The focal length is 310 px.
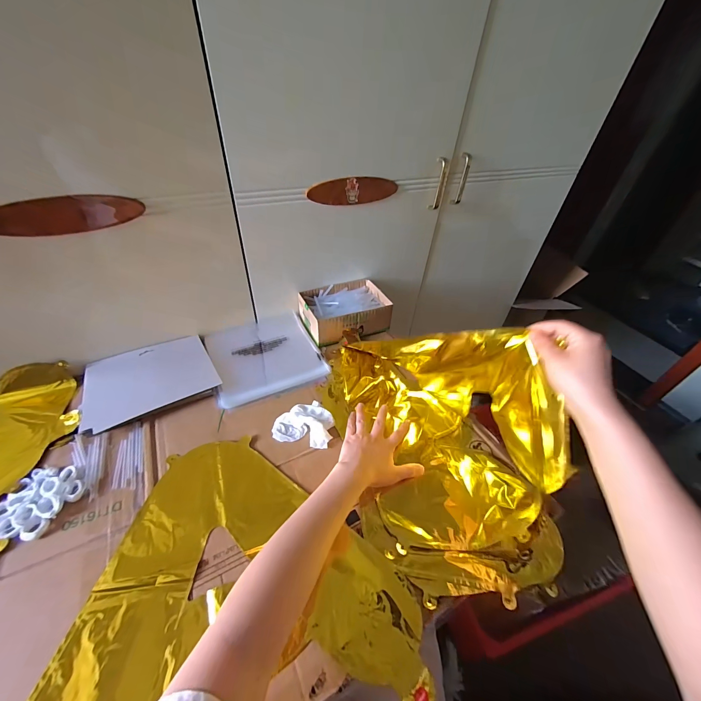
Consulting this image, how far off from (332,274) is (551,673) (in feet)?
3.366

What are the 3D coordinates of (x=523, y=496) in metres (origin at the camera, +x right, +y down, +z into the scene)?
(0.238, 0.201, 0.420)

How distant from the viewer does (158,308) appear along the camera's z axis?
0.751m

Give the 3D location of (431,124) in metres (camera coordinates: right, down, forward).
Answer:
(0.168, -0.471, 0.636)

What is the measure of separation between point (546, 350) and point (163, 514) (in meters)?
0.524

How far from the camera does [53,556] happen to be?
368 millimetres

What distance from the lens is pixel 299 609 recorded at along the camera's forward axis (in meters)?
0.278

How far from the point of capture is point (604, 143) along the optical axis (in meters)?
1.554

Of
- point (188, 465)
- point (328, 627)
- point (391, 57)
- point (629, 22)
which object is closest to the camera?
point (328, 627)

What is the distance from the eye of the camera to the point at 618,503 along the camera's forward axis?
0.948 ft

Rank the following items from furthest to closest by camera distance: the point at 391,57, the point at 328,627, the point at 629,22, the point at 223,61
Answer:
the point at 629,22 → the point at 391,57 → the point at 223,61 → the point at 328,627

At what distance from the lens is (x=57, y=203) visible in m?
0.428

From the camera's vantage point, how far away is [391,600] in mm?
357

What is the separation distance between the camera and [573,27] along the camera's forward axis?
738 millimetres

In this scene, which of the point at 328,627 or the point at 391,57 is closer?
the point at 328,627

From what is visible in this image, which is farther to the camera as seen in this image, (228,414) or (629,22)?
(629,22)

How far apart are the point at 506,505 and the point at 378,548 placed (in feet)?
0.620

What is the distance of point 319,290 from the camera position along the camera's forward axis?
71.6 centimetres

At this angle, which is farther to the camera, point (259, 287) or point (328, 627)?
point (259, 287)

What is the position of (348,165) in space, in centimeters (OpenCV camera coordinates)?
(-0.4, -40.4, 66.6)

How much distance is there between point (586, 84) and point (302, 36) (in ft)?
2.359

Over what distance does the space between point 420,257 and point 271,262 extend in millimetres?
382

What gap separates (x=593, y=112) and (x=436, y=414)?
90.1cm
